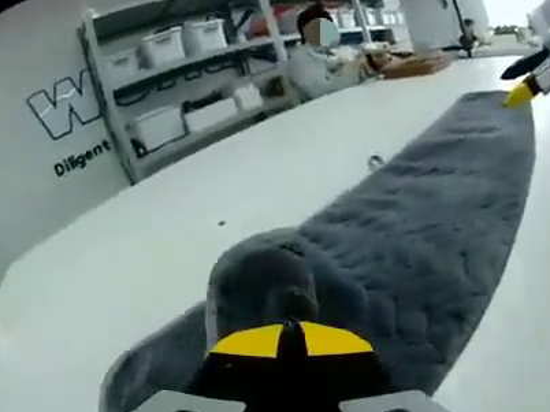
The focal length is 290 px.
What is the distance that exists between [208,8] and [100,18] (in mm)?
1240

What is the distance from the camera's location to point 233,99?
2456 mm

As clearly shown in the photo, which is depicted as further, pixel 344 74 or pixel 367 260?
pixel 344 74

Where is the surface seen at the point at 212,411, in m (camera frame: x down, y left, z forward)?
(0.056, 0.018, 0.063)

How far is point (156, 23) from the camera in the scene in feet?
6.989

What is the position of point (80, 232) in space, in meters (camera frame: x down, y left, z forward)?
(0.065, 0.469, 0.583)

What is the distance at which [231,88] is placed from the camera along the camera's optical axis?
8.372 feet

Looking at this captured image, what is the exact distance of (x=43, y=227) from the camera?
1816 millimetres

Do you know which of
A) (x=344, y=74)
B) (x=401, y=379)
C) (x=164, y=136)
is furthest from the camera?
(x=164, y=136)

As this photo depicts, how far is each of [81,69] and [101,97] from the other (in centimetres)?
34.9

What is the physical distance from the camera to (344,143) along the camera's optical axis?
489mm

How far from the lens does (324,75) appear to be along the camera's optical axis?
4.894ft

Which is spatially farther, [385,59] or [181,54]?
[181,54]

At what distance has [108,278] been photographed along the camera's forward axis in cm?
31.7

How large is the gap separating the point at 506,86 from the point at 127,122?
8.325ft

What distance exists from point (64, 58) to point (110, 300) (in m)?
2.525

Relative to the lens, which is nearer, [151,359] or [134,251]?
[151,359]

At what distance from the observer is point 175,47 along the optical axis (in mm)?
1750

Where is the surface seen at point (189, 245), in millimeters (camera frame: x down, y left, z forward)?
(46, 99, 326)

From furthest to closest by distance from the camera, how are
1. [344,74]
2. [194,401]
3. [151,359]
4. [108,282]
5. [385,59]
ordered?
[344,74] → [385,59] → [108,282] → [151,359] → [194,401]

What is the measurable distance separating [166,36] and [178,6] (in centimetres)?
56.5

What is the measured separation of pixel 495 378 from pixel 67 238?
30.27 inches

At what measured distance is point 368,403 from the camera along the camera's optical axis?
0.205 ft
